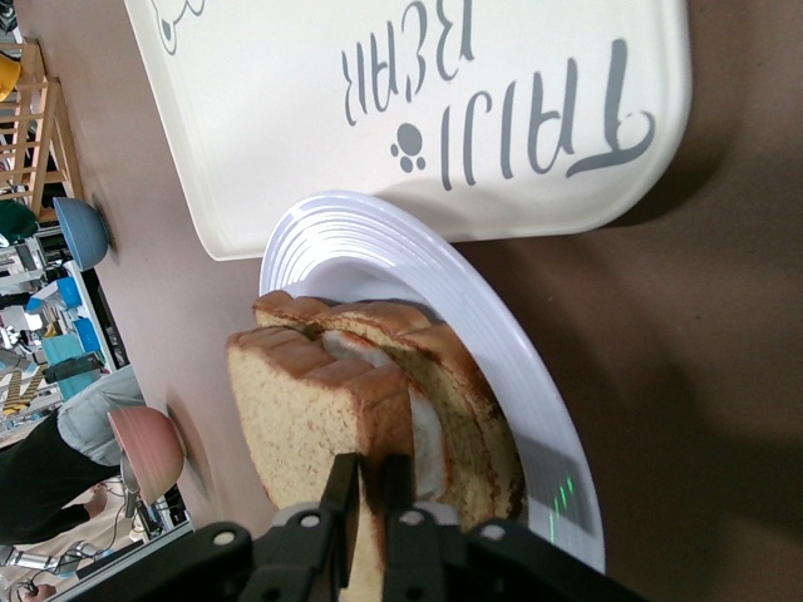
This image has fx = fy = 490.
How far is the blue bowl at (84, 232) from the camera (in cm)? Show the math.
Actual span ≈ 11.8 cm
Opposite edges: (72, 198), (96, 263)
Apparent span = √((96 - 72)² + (263 - 198)²) = 69 px
Distance = focal length × actual span / apparent span = 490 × 11.8 / 69 = 83.8 cm
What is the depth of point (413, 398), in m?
0.172
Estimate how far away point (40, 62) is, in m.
0.799
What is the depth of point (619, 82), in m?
0.121
